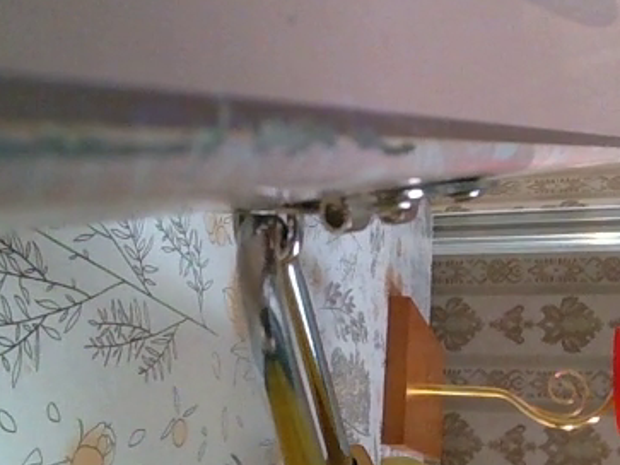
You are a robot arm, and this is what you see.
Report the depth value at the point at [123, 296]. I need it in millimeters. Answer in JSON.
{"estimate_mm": 200}
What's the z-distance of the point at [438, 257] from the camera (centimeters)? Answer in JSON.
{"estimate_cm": 84.7}
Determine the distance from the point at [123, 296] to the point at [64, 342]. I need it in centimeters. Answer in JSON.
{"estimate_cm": 2.9}
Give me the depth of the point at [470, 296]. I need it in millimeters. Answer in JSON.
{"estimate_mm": 811}
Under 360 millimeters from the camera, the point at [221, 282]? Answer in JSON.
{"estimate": true}
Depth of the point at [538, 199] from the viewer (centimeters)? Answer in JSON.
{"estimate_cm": 78.1}
